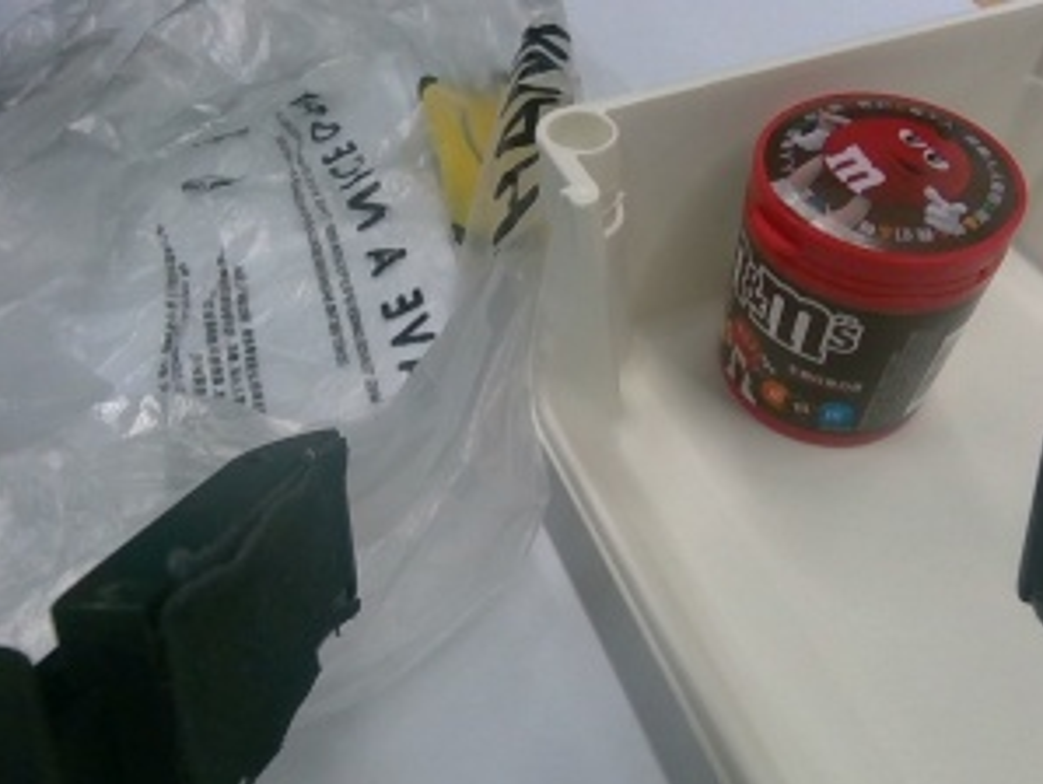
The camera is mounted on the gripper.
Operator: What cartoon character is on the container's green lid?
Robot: The lid is not green but red-rimmed, and it shows the red M&M's character.
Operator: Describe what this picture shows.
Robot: A red and dark brown M&M's container stands in an off-white tray beside a crumpled clear plastic bag with black lettering, with dark gripper parts at the edges of the view.
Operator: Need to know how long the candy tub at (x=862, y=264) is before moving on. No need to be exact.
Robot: 9 centimetres
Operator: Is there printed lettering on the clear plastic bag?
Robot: Yes, there is.
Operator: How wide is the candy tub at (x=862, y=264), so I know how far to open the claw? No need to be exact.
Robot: 6 centimetres
